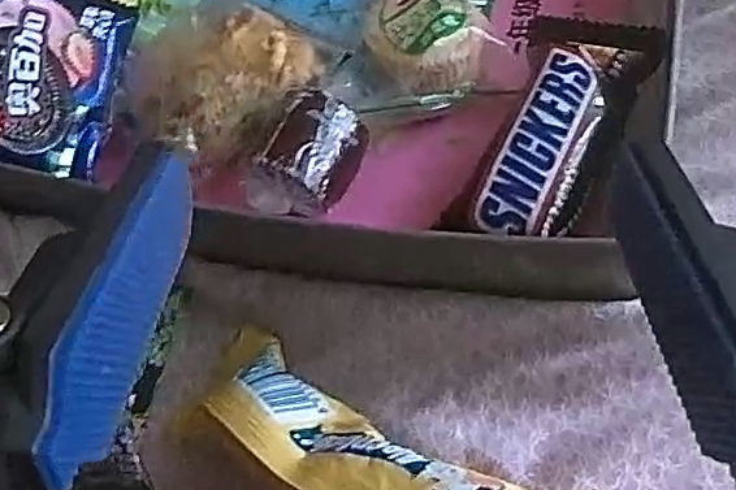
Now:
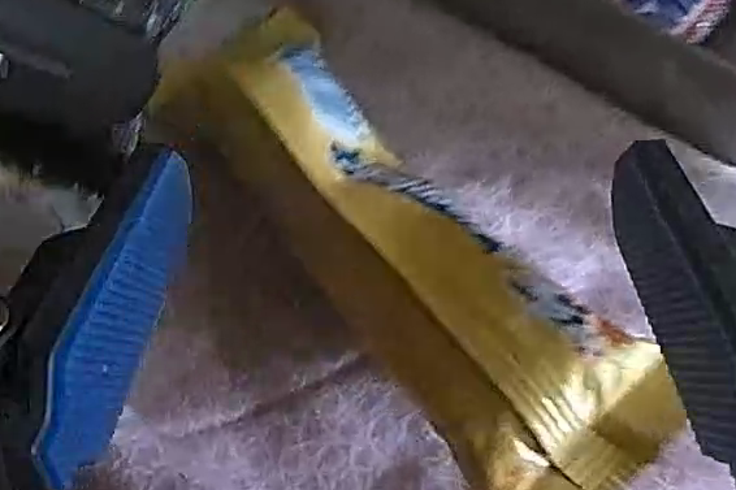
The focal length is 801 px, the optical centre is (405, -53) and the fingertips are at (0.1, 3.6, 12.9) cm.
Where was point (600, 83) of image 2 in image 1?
[489, 288]
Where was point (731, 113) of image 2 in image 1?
[591, 274]
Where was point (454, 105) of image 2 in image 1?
[386, 355]
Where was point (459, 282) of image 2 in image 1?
out of view
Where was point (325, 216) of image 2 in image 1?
out of view
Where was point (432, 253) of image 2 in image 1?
out of view
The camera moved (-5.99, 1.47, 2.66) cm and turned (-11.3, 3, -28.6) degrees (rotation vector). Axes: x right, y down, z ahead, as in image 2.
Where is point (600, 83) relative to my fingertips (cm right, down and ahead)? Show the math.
Same point in image 1: (489, 288)
Lens distortion: significant, but it mostly cancels in the depth
Without the rotation = (489, 288) rotated by (11.3, -3, 28.6) degrees = (319, 109)
Disparity in x = 319 - 600 = -281 px
Pixels from centre = 319 - 405 = -86 px
Depth = (focal length * move right - pixels from centre * move ahead) / disparity = (801 * (-5.99) - (-86) * 2.66) / (-281) = (-4797.99 - (-228.76)) / (-281) = -4569.23 / (-281) = 16.3 cm
Right of the camera ~ 4.1 cm
Down from the camera ~ 2.9 cm
From the fingertips = (right, down, depth) - fingertips = (4.1, 2.9, 16.3) - (0.1, 3.6, 12.9) = (4.0, -0.7, 3.4) cm
Would closing now pinch that exact spot? no
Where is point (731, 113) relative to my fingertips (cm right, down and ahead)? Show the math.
Same point in image 1: (591, 274)
Lens distortion: significant, but it mostly cancels in the depth
Without the rotation = (591, 274) rotated by (11.3, -3, 28.6) degrees = (409, 141)
Disparity in x = 409 - 731 = -322 px
Pixels from centre = 409 - 405 = 4 px
Depth = (focal length * move right - pixels from centre * move ahead) / disparity = (801 * (-5.99) - 4 * 2.66) / (-322) = (-4797.99 - 10.64) / (-322) = -4808.63 / (-322) = 14.9 cm
Right of the camera ~ 6.5 cm
Down from the camera ~ 3.3 cm
From the fingertips = (right, down, depth) - fingertips = (6.5, 3.3, 14.9) - (0.1, 3.6, 12.9) = (6.4, -0.3, 2.0) cm
Would closing now pinch that exact spot? no
